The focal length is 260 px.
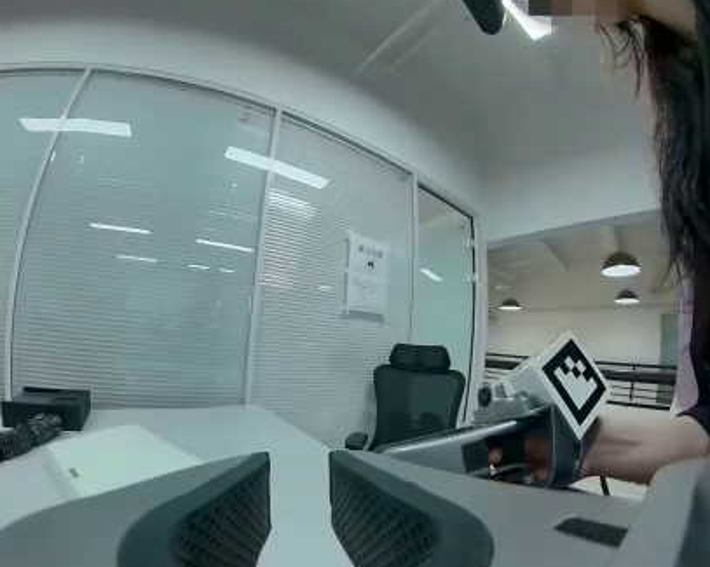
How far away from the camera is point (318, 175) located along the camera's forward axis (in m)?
1.463

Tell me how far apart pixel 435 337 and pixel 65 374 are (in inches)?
85.61

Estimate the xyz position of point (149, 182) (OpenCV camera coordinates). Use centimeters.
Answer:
(-85.6, -48.2, 91.1)

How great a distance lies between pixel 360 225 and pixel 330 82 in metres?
1.055

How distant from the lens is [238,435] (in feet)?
2.198

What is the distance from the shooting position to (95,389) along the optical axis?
650 mm

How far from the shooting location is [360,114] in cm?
175.9

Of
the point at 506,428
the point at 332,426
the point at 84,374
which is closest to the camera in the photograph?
the point at 506,428

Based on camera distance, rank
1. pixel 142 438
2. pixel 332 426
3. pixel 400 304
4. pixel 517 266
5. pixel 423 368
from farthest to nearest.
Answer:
pixel 517 266 → pixel 400 304 → pixel 423 368 → pixel 332 426 → pixel 142 438

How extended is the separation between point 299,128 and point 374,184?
0.574m

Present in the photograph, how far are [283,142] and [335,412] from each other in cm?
151.3

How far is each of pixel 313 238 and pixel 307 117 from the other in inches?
29.52

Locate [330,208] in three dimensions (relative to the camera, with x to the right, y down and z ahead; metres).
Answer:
(-0.127, -0.422, 1.478)

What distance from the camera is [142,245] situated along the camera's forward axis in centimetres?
86.4

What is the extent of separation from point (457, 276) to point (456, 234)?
0.367m

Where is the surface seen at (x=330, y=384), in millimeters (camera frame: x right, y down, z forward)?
(-117, 535, 1327)

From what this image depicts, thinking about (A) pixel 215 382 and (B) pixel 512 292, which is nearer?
(A) pixel 215 382

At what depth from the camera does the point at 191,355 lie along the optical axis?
92.3 cm

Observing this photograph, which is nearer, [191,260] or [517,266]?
[191,260]

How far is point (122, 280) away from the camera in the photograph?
2.617ft

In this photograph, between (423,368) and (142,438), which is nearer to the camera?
(142,438)

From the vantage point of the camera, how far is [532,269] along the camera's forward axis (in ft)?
18.923

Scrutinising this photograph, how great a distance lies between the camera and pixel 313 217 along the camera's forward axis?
1.398 m
